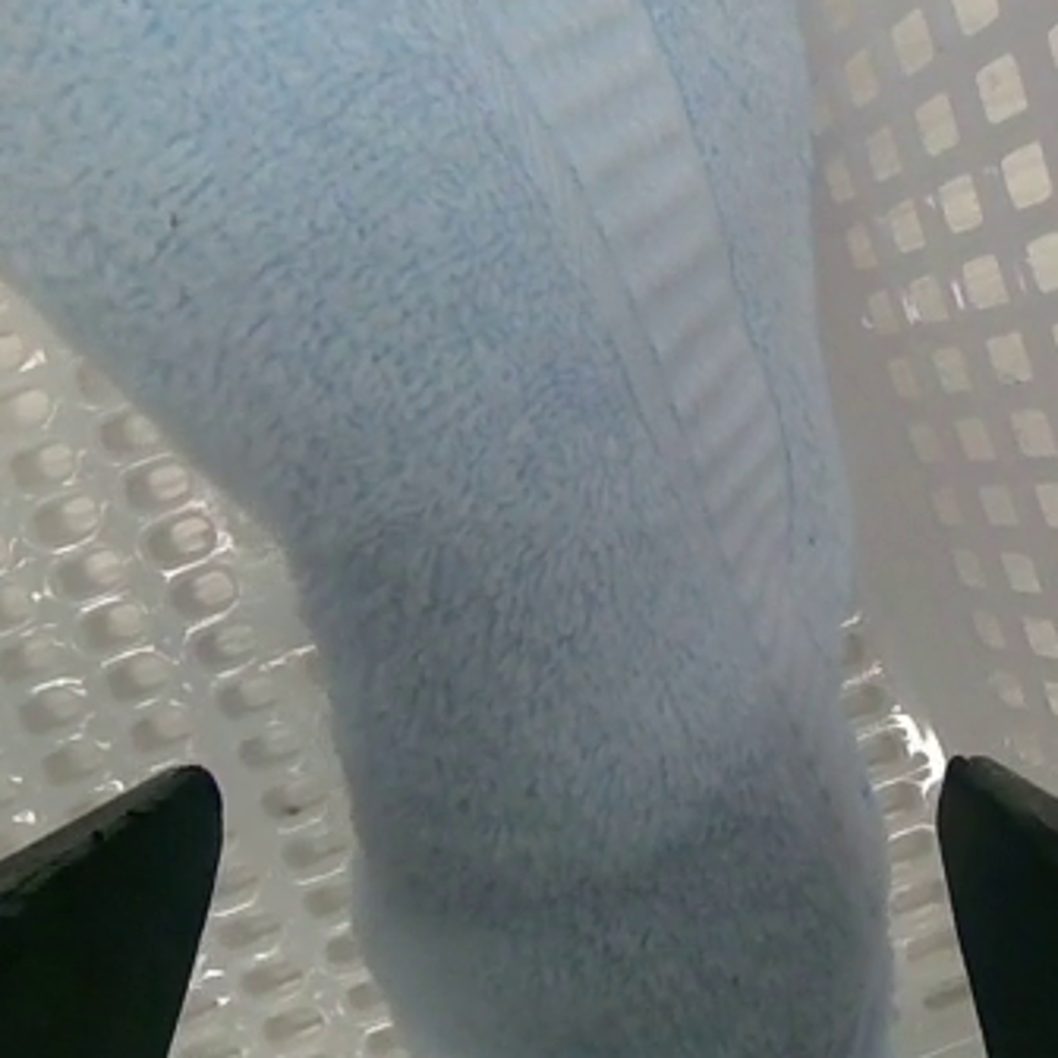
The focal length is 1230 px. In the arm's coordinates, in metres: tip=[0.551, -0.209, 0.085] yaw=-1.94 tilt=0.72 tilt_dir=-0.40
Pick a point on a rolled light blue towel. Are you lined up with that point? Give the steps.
Rolled light blue towel: at (505, 502)
Where the gripper would land if lowered straight down: (582, 776)
Offset right in the picture ≈ -0.006 m
Offset up in the picture ≈ 0.035 m
Picture right, in the arm's axes = (cos(yaw), sin(yaw)) = (cos(-1.94), sin(-1.94)) = (-0.361, -0.933)
Picture up, in the arm's axes = (-sin(yaw), cos(yaw)) = (0.933, -0.361)
Move = offset right * picture right + offset up * picture up = -0.006 * (-0.361, -0.933) + 0.035 * (0.933, -0.361) = (0.035, -0.007) m
New position = tip + move = (0.551, -0.209) + (0.035, -0.007) = (0.586, -0.216) m
Length of the move = sqrt(0.035^2 + (-0.007)^2) = 0.036 m
Lined up (within 0.02 m)? 0.036 >= 0.02, so no
